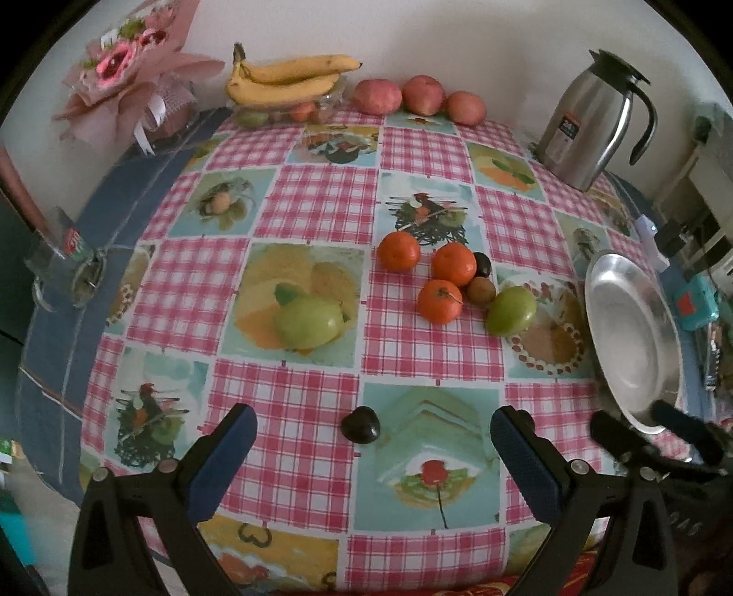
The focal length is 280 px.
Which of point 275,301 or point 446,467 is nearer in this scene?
point 446,467

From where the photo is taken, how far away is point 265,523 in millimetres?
159

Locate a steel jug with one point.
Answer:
[591, 119]

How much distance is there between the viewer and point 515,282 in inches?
10.33

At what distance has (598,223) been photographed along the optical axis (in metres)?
0.324

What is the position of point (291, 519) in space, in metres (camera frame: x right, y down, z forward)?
(-0.058, 0.144, 0.163)

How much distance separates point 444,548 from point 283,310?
219 millimetres

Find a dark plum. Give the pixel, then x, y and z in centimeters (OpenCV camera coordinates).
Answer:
[360, 425], at (-0.8, 7.1, 18.6)

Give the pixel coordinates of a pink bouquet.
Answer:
[123,74]

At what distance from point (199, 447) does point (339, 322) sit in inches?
5.79

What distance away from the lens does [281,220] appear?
272 millimetres

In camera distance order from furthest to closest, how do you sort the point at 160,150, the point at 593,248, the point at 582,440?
1. the point at 160,150
2. the point at 593,248
3. the point at 582,440

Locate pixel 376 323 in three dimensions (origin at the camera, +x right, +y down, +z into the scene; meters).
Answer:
(0.005, 0.001, 0.235)

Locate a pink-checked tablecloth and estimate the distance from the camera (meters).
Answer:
[316,201], 0.286 meters

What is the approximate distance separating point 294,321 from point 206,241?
0.161 meters

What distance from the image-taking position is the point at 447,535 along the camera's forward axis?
162 mm

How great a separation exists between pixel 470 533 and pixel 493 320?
0.177 meters

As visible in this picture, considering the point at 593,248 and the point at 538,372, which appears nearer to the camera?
the point at 538,372

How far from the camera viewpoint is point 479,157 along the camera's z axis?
1.128ft

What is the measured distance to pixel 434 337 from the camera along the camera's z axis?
0.764 ft

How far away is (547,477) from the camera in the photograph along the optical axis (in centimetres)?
6.0

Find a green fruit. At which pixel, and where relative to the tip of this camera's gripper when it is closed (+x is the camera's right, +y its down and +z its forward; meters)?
[511,311], offset (0.117, -0.045, 0.084)
